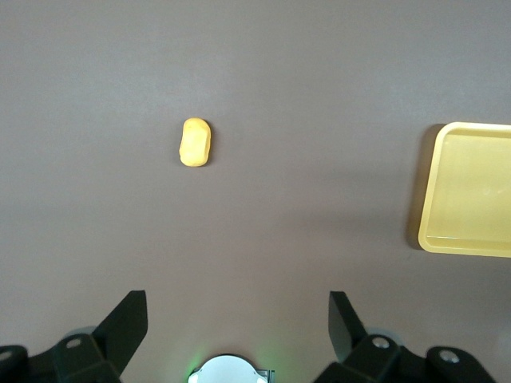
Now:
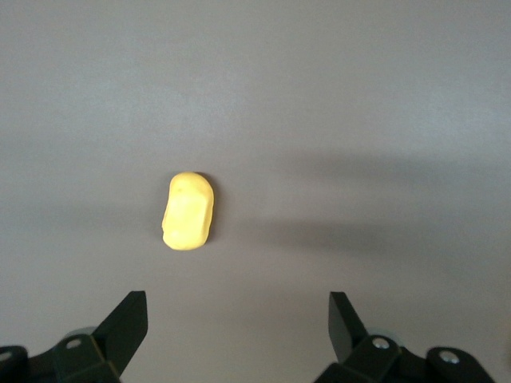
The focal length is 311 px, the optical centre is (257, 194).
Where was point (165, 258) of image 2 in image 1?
[181, 176]
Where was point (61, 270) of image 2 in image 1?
[113, 188]
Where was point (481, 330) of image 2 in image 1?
[382, 214]
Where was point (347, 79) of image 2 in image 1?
[289, 57]
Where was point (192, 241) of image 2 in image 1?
[198, 159]
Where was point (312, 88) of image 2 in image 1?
[268, 63]
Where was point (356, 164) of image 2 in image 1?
[297, 110]
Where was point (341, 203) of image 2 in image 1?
[289, 135]
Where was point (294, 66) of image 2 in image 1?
[256, 50]
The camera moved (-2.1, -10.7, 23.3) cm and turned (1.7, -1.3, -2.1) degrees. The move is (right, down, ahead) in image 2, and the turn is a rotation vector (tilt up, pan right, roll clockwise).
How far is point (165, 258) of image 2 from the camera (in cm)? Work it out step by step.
In image 1: (181, 176)
Lens distortion: small
With the camera's turn undone = (181, 176) rotated by (-1.7, 1.3, 2.1) degrees = (189, 183)
Shift in y = 183 − 258 = -75 px
Pixels from centre = 183 − 194 = -11 px
Depth = (focal length × move down − pixels from centre × move ahead) / shift = (311 × (-10.7) − (-11) × 23.3) / (-75) = (-3327.7 − (-256.3)) / (-75) = -3071.4 / (-75) = 41.0 cm
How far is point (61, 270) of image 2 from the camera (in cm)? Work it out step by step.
In image 1: (113, 188)
Lens distortion: small
With the camera's turn undone = (113, 188) rotated by (-1.7, 1.3, 2.1) degrees = (122, 192)
Shift in y = 192 − 270 = -78 px
Pixels from centre = 192 − 194 = -2 px
Depth = (focal length × move down − pixels from centre × move ahead) / shift = (311 × (-10.7) − (-2) × 23.3) / (-78) = (-3327.7 − (-46.6)) / (-78) = -3281.1 / (-78) = 42.1 cm
